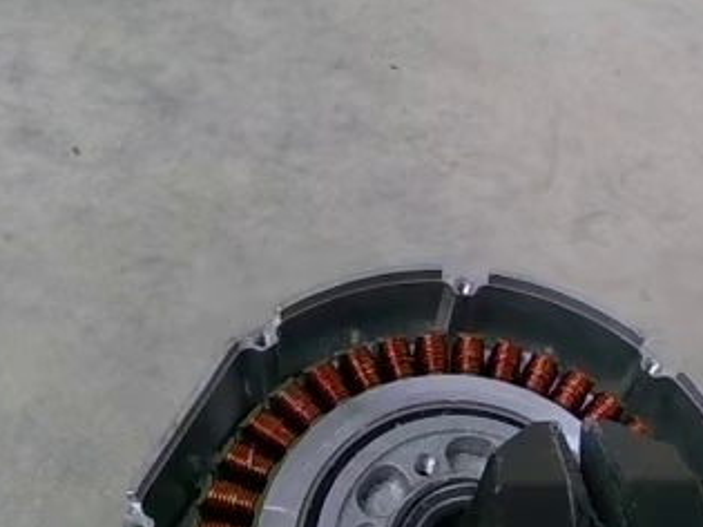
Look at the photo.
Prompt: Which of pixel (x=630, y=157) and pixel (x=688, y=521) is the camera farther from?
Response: Pixel (x=630, y=157)

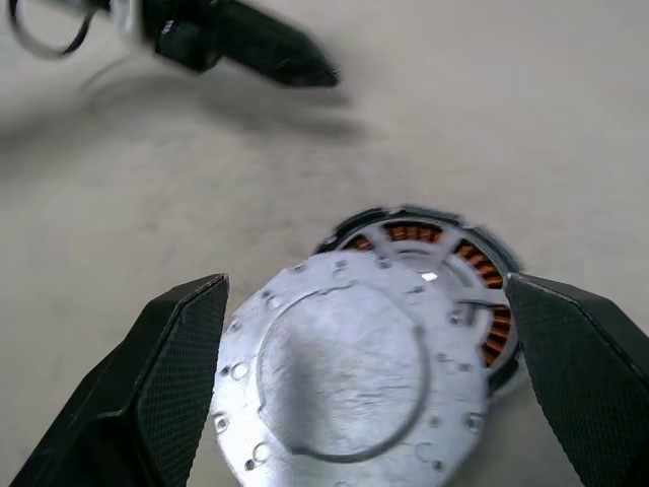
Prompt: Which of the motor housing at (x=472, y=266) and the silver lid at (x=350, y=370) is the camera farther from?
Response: The motor housing

